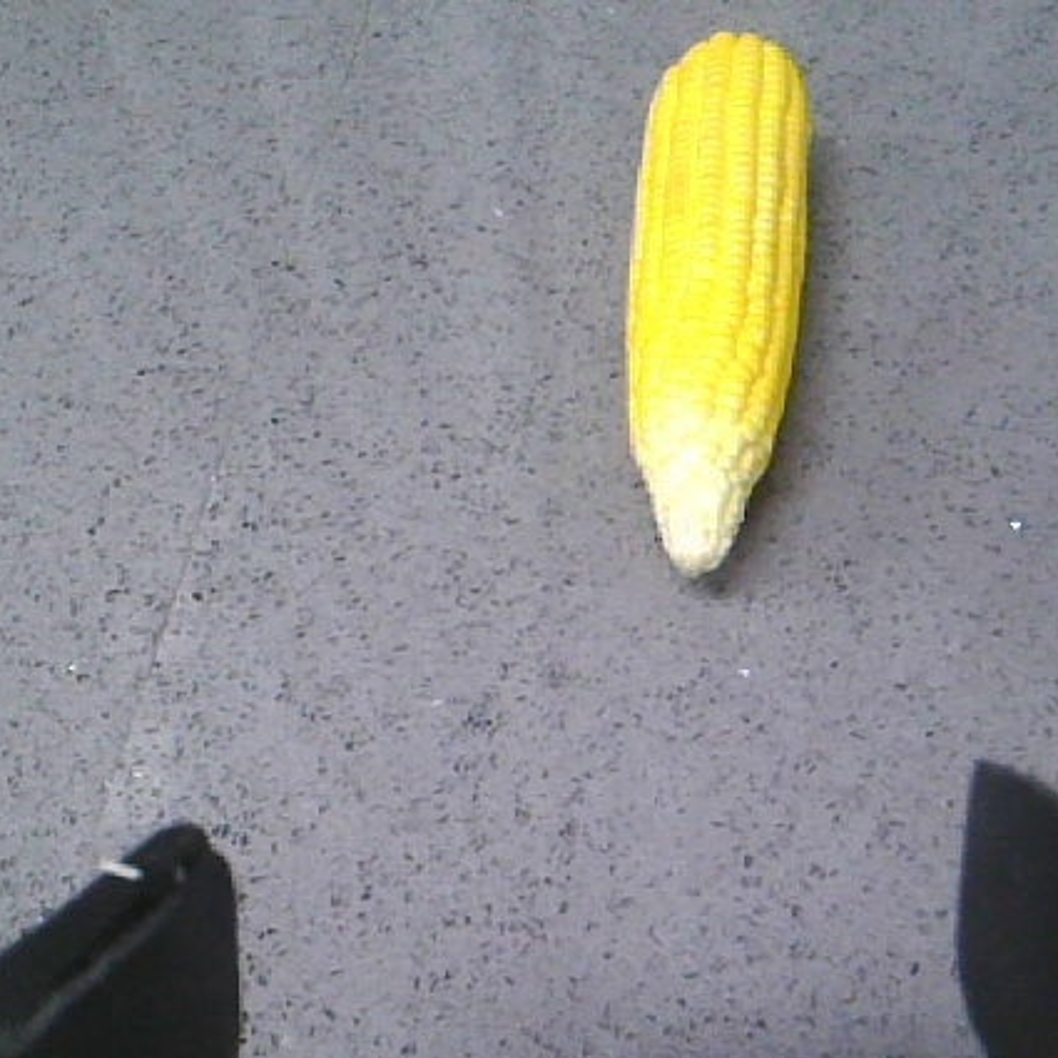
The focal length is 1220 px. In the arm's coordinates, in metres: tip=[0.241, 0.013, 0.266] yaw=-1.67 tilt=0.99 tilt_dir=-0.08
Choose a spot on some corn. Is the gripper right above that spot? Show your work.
Corn: pixel (720, 212)
Spot straight below the gripper: below the image
Error right in the image ≈ 0.032 m
Error up in the image ≈ 0.230 m
Image right, in the arm's axes = (cos(yaw), sin(yaw)) = (cos(-1.67), sin(-1.67)) = (-0.099, -0.995)
Image up, in the arm's axes = (-sin(yaw), cos(yaw)) = (0.995, -0.099)
Move = error right × image right + error up × image up = 0.032 × (-0.099, -0.995) + 0.230 × (0.995, -0.099) = (0.226, -0.055) m
Goal = tip + move = (0.241, 0.013) + (0.226, -0.055) = (0.467, -0.042) m
Distance to move = √(0.226² + (-0.055)²) = 0.233 m
Lined up (within 0.02 m)? 0.233 ≥ 0.02, so no
